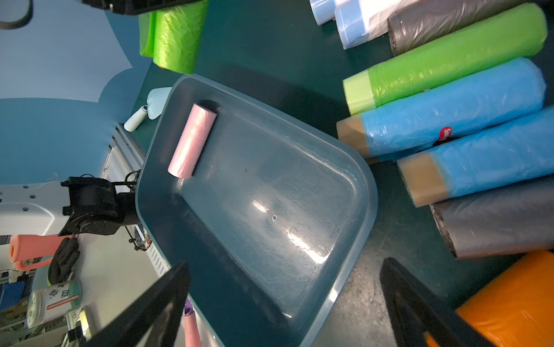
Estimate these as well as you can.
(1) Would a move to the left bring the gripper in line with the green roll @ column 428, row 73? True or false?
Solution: False
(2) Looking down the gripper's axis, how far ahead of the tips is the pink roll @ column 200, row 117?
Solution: 27.3 centimeters along the approach axis.
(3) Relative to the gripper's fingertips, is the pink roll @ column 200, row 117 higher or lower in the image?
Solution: The pink roll @ column 200, row 117 is higher in the image.
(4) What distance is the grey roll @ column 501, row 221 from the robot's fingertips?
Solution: About 17.2 centimeters from the grey roll @ column 501, row 221.
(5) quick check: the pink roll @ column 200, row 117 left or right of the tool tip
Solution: Easy: left.
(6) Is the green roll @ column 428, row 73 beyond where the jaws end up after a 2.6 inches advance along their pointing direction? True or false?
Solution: True
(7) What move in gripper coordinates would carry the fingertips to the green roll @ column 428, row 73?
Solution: Move 13.6 centimeters to the right, 7.9 centimeters up and 13.7 centimeters forward.
